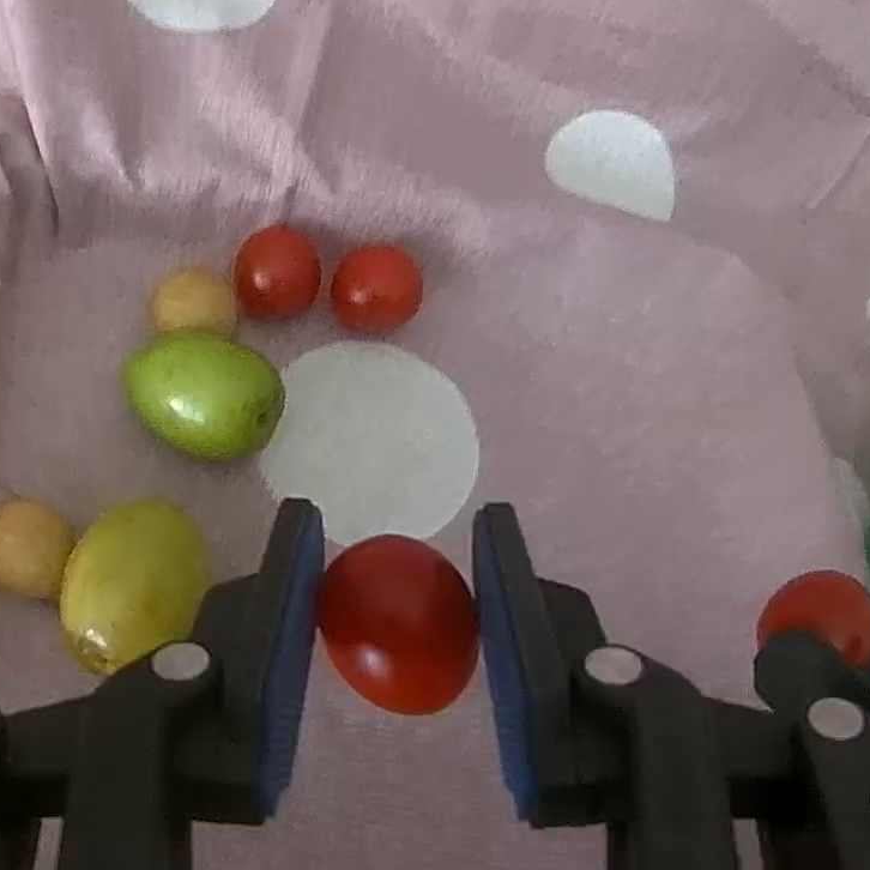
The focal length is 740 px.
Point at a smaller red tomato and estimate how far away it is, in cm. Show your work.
Position in the image: (380, 284)
Endpoints: (331, 289), (423, 289)
Span in pixels = 423 - 331 = 92 px
Actual span ≈ 2.9 cm
Distance from the camera = focal length · actual span / span in pixels = 740 · 2.9 / 92 = 23.3 cm
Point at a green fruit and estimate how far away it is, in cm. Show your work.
Position in the image: (200, 392)
Endpoints: (128, 359), (275, 426)
Span in pixels = √((275 - 128)² + (426 - 359)²) = 162 px
Actual span ≈ 4.3 cm
Distance from the camera = focal length · actual span / span in pixels = 740 · 4.3 / 162 = 19.6 cm
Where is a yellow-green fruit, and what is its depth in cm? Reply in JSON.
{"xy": [140, 565], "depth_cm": 14.8}
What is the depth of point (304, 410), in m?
0.218
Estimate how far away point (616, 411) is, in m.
0.247
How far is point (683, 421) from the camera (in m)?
0.246
